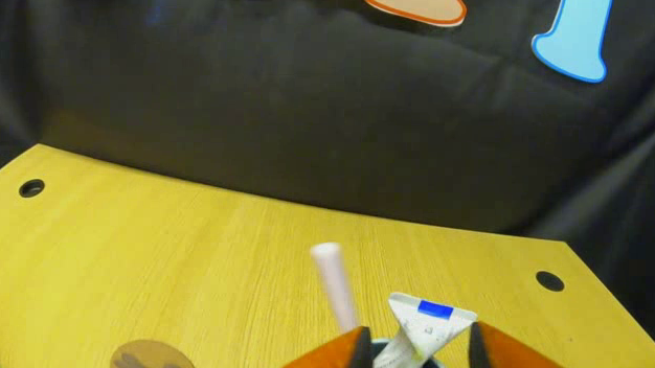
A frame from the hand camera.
1. Determine whether the spot at pixel <323, 66> is located at a distance greater than 200 mm from the camera. Reply YES or NO.
YES.
2. the depth at the spot at pixel <653, 44>?
~336 mm.
3. What's the distance from my viewpoint to the spot at pixel <415, 332>?
~157 mm.
4. Please tell me the depth of the spot at pixel <166, 48> as seen from the camera.
~387 mm.
